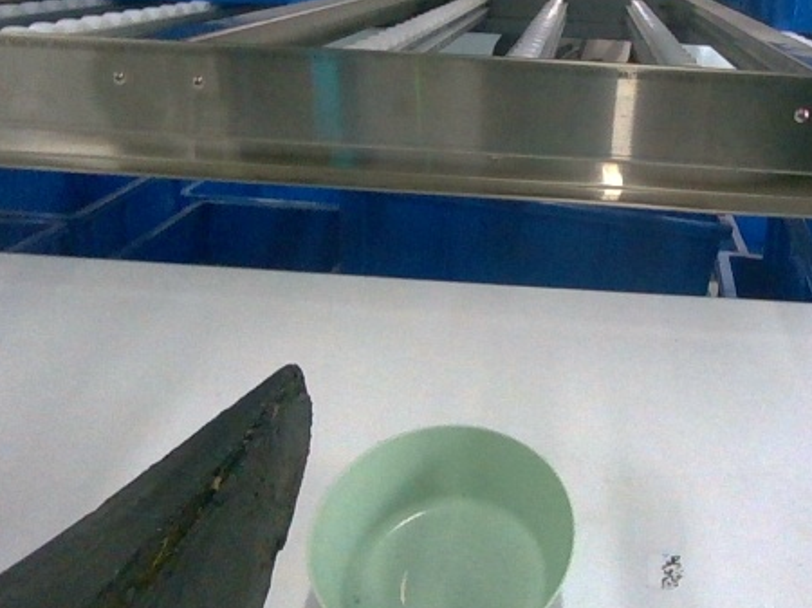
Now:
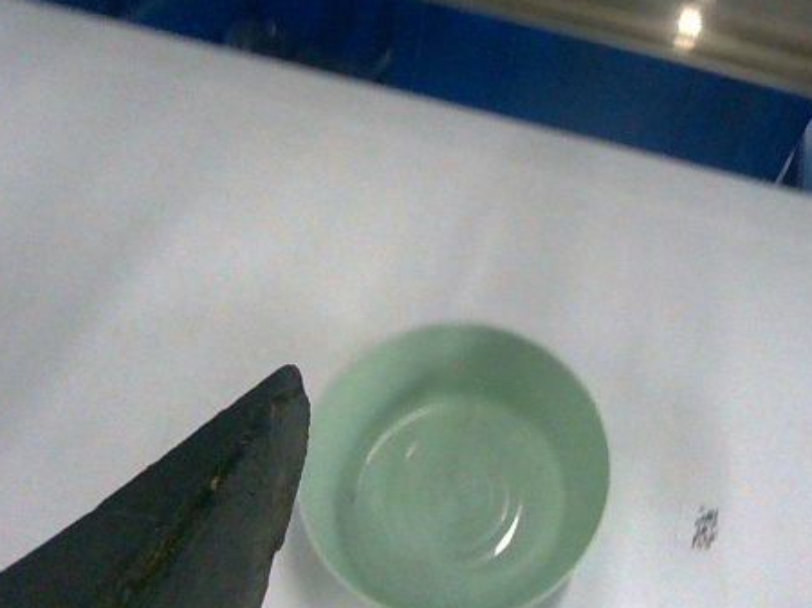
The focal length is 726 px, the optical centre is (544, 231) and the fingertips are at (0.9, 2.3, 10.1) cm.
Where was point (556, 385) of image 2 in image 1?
[523, 472]
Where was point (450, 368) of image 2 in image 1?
[429, 474]
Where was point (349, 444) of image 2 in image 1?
[350, 550]
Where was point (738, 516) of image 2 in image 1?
[698, 556]
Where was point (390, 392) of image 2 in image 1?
[382, 501]
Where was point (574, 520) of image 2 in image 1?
[551, 575]
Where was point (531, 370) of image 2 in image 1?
[499, 463]
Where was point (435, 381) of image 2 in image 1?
[418, 490]
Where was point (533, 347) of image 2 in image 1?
[498, 439]
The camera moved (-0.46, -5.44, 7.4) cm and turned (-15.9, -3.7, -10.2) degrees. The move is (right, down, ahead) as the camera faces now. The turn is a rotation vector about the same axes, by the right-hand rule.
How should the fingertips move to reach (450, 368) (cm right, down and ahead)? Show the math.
Match in image 1: (429, 474)
Lens distortion: small
With the camera's turn undone = (429, 474) rotated by (15.9, 3.7, 10.2) degrees = (460, 245)
Shift in y = 245 - 368 = -123 px
Pixels from centre = 245 - 231 = 14 px
Depth = (focal length * move down - pixels from centre * move ahead) / shift = (726 * (-5.44) - 14 * 7.4) / (-123) = (-3949.44 - 103.6) / (-123) = -4053.04 / (-123) = 33.0 cm
Right of the camera = (x - centre x) * depth / focal length = (450 - 544) * 33.0 / 726 = -4.3 cm
Down from the camera = (y - centre y) * depth / focal length = (368 - 231) * 33.0 / 726 = 6.2 cm
From the fingertips = (right, down, depth) - fingertips = (-4.3, 6.2, 33.0) - (0.9, 2.3, 10.1) = (-5.2, 3.9, 22.9) cm
Between the fingers? no
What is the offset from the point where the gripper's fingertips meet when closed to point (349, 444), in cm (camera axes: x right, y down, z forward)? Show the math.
Match in image 1: (350, 550)
Lens distortion: small
With the camera's turn undone = (350, 550) rotated by (15.9, 3.7, 10.2) degrees = (380, 298)
Shift in y = 298 - 444 = -146 px
Pixels from centre = 298 - 231 = 67 px
Depth = (focal length * move down - pixels from centre * move ahead) / shift = (726 * (-5.44) - 67 * 7.4) / (-146) = (-3949.44 - 495.8) / (-146) = -4445.24 / (-146) = 30.4 cm
Right of the camera = (x - centre x) * depth / focal length = (349 - 544) * 30.4 / 726 = -8.2 cm
Down from the camera = (y - centre y) * depth / focal length = (444 - 231) * 30.4 / 726 = 8.9 cm
From the fingertips = (right, down, depth) - fingertips = (-8.2, 8.9, 30.4) - (0.9, 2.3, 10.1) = (-9.1, 6.6, 20.3) cm
Between the fingers? no
